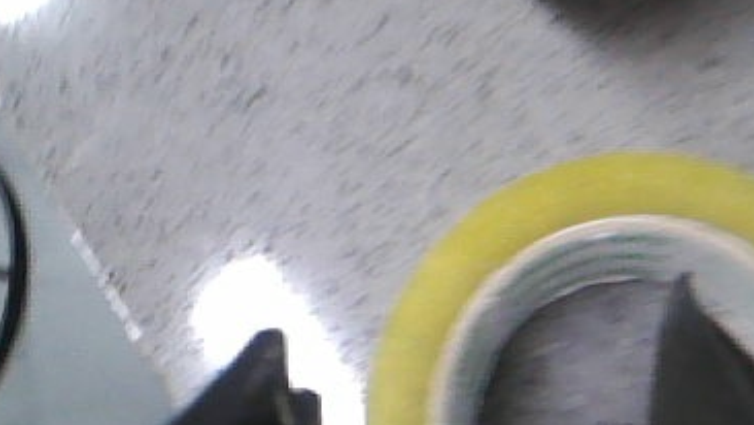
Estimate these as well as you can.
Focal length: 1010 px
Seen from the camera, the tape lies at a depth of 0.220 m.
To grasp the tape, the jaws have to slide right.
